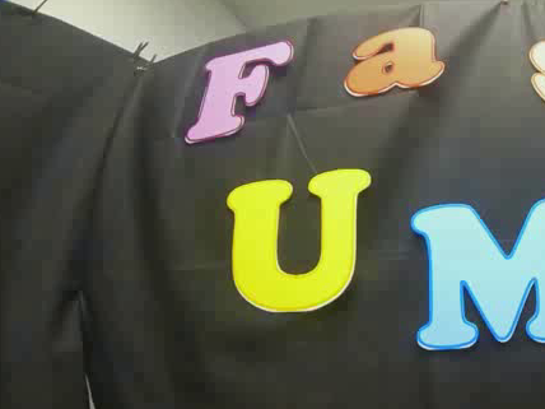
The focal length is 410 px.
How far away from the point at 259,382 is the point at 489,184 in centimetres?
64.9

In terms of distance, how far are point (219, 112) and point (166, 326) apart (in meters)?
0.59

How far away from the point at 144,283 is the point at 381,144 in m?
0.67

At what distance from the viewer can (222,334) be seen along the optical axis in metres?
0.85

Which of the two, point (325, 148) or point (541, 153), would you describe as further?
point (325, 148)

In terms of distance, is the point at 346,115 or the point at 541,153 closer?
the point at 541,153

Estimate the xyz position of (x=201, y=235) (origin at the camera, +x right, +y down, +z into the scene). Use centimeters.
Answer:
(-16.8, 6.9, 94.6)

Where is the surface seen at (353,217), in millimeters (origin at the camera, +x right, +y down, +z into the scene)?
(160, 30, 793)

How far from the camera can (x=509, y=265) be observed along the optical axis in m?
0.63

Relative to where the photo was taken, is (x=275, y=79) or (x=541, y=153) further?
(x=275, y=79)

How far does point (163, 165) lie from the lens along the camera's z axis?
3.553 ft

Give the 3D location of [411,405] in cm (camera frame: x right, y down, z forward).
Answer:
(22.9, 41.9, 63.2)

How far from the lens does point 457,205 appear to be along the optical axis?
28.01 inches

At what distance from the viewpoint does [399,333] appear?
26.93 inches

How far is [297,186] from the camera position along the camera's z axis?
2.870 ft

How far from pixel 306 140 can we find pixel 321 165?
0.274 ft

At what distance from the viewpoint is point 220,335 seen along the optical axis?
0.85 metres

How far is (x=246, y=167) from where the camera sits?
95.1cm

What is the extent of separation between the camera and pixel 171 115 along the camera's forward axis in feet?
3.76

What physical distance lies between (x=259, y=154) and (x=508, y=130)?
54.2 centimetres

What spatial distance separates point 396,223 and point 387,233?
0.092 ft
